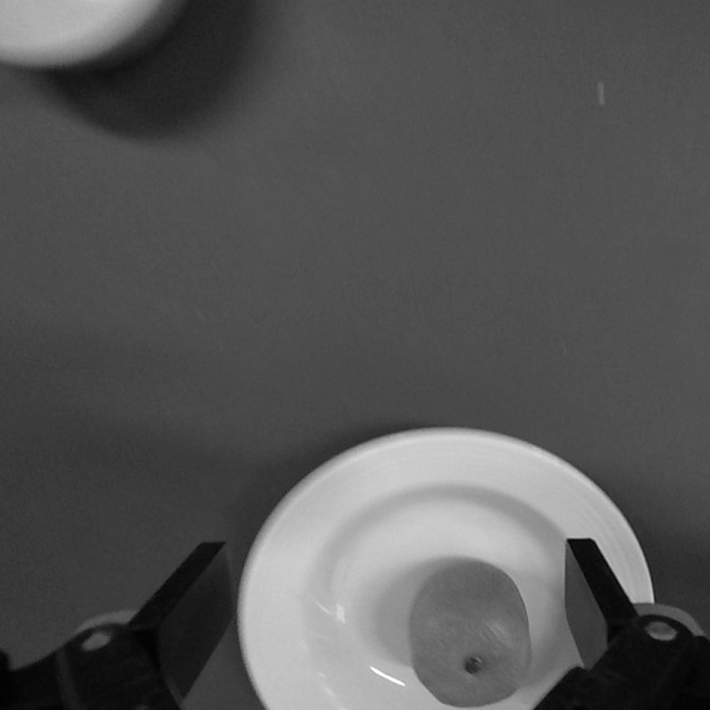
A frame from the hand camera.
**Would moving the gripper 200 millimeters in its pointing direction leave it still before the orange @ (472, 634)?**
no

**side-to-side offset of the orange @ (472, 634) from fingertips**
right by 28 millimeters

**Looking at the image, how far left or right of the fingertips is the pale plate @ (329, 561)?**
left by 49 millimeters

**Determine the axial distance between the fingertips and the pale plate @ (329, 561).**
around 145 millimeters

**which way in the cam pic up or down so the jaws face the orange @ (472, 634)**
down

